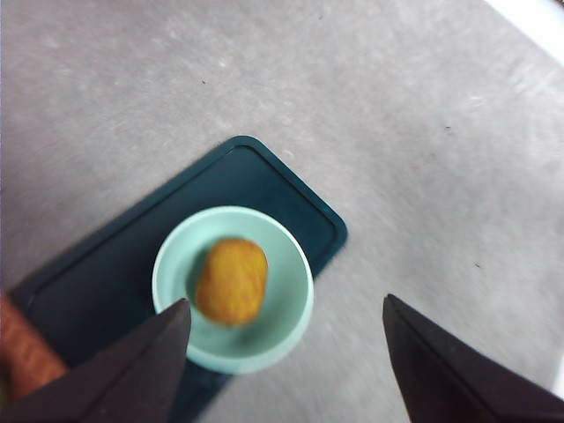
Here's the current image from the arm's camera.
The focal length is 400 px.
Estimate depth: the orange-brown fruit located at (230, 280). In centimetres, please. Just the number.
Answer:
30.8
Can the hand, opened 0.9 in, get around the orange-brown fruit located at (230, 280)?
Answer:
Nope
